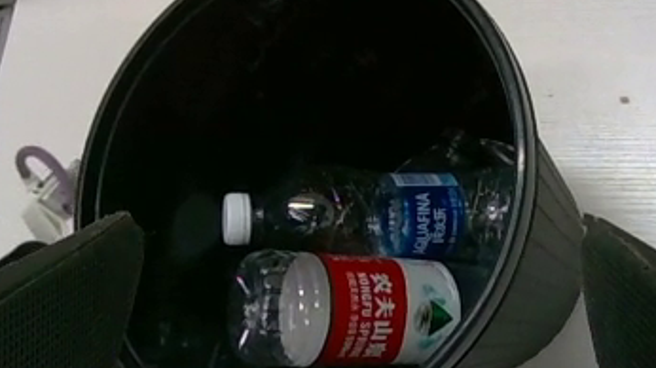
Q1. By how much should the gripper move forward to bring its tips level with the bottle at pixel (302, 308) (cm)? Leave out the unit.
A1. 10.1

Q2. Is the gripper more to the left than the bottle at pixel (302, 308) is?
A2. No

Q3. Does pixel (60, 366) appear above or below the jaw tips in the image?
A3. Below

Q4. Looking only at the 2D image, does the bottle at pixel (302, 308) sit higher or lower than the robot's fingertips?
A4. Lower

